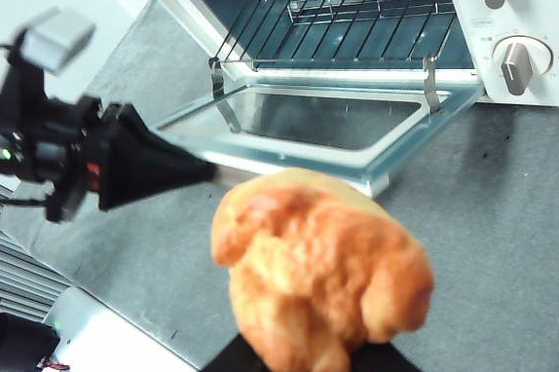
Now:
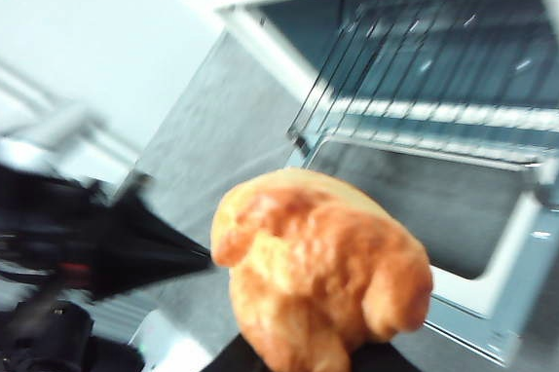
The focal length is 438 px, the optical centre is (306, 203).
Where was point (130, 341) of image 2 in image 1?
[44, 318]
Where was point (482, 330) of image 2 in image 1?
hidden
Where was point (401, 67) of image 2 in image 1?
[318, 38]
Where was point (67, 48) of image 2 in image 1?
out of view
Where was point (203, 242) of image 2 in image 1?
[122, 216]
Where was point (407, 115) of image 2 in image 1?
[323, 79]
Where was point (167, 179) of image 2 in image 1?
hidden
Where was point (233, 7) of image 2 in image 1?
out of view
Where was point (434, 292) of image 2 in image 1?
hidden
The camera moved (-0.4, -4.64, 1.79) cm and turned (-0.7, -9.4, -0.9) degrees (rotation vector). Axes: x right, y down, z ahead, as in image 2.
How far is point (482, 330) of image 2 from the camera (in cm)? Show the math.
In image 1: hidden, so can't triangulate
Depth by eye ≈ 27.9 cm
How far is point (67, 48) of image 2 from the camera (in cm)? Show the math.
In image 1: out of view, so can't triangulate
Depth by eye ≈ 131.1 cm
